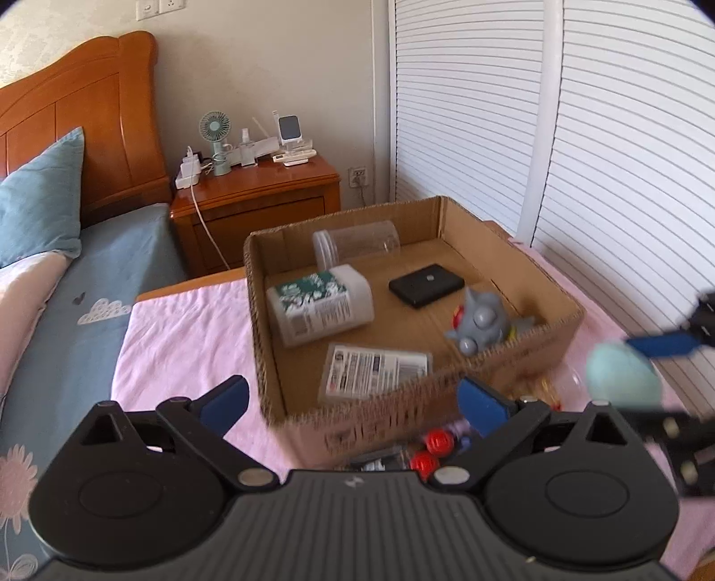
Q1. Which is nearer to us in this shot, pixel (125,138) or pixel (520,354)? Reply in plain English.
A1. Should be pixel (520,354).

Q2. How far back from the lens is pixel (422,267) (centimetres)? Round it. Reply in plain English.
A2. 37 centimetres or so.

Q3. Who's farther from the camera here, pixel (151,77) or pixel (567,471)? Reply in plain English.
A3. Pixel (151,77) is the more distant one.

Q4. Which is at a greater distance from the camera, pixel (575,225) or pixel (385,319)? Reply in plain English.
A4. The more distant is pixel (575,225).

Q5. dist pixel (422,267) to pixel (385,319) (centimetres)? Round it. Reply in plain English.
A5. It's about 9 centimetres.

